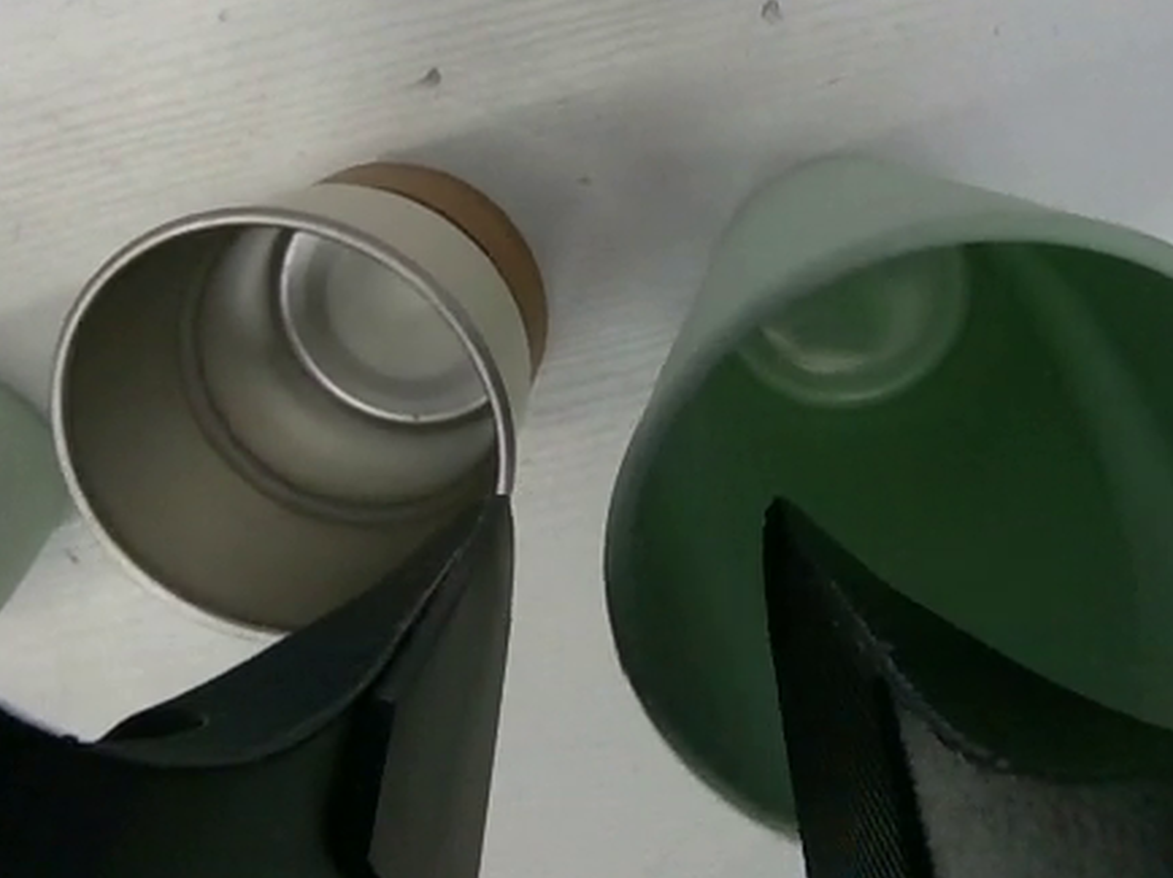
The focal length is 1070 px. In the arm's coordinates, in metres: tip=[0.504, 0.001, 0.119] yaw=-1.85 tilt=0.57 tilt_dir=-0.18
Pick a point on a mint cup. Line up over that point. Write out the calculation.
Mint cup: pixel (1025, 457)
Spot straight below the gripper: (630, 466)
Offset right in the image ≈ 0.070 m
Offset up in the image ≈ -0.018 m
Image right, in the arm's axes = (cos(yaw), sin(yaw)) = (cos(-1.85), sin(-1.85)) = (-0.276, -0.961)
Image up, in the arm's axes = (-sin(yaw), cos(yaw)) = (0.961, -0.276)
Move = offset right × image right + offset up × image up = 0.070 × (-0.276, -0.961) + (-0.018) × (0.961, -0.276) = (-0.037, -0.062) m
New position = tip + move = (0.504, 0.001) + (-0.037, -0.062) = (0.467, -0.061) m
Length of the move = √((-0.037)² + (-0.062)²) = 0.072 m
Lined up to begin with (within 0.02 m)? 0.072 ≥ 0.02, so no
